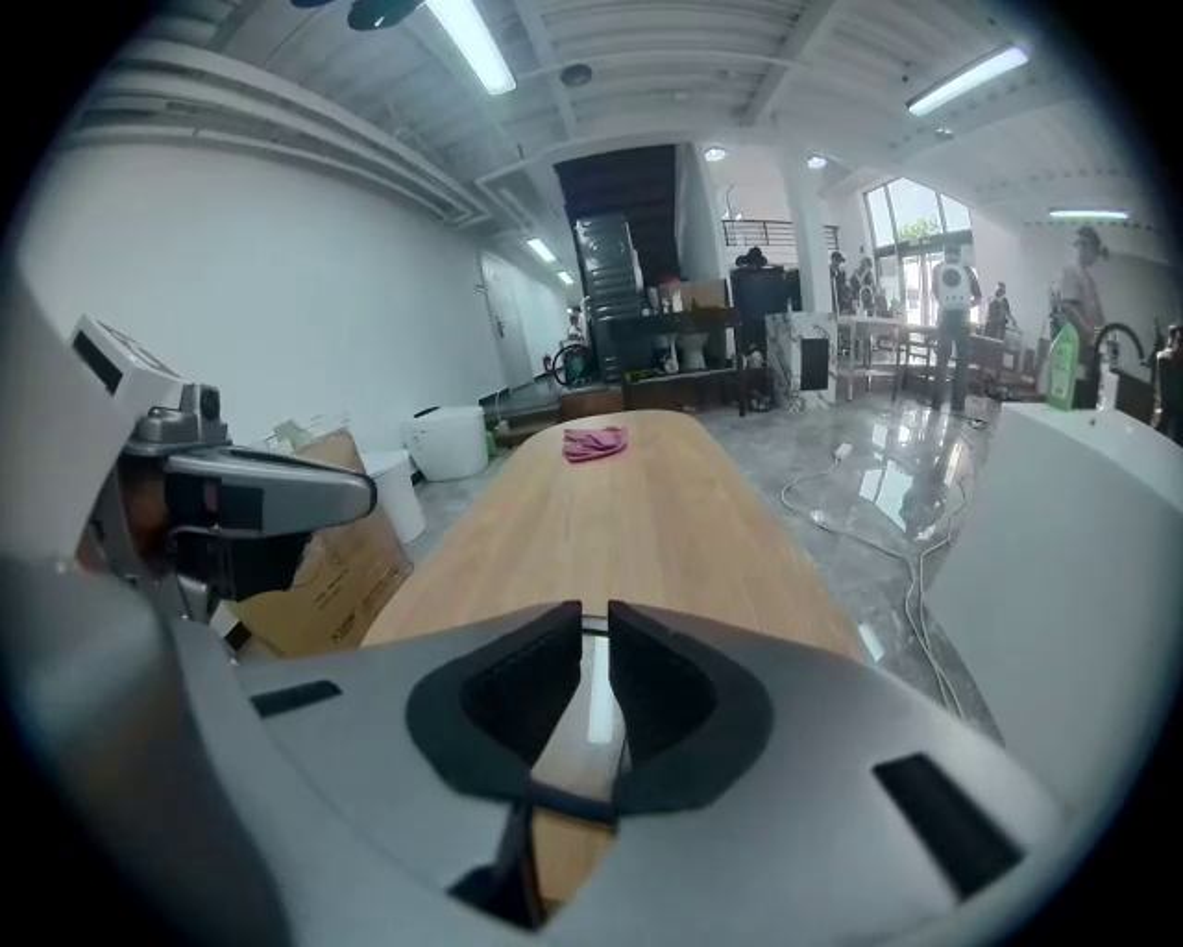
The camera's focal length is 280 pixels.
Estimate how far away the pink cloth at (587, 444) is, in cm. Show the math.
Physical span ≈ 14.5 cm
Edges: (562, 447), (624, 442)
Span in pixels = √((624 − 562)² + (447 − 442)²) = 62 px
Distance = focal length × physical span ÷ span in pixels = 280 × 14.5 ÷ 62 = 65.5 cm
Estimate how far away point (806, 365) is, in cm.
176.8
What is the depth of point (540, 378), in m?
5.077
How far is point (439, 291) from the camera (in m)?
2.284
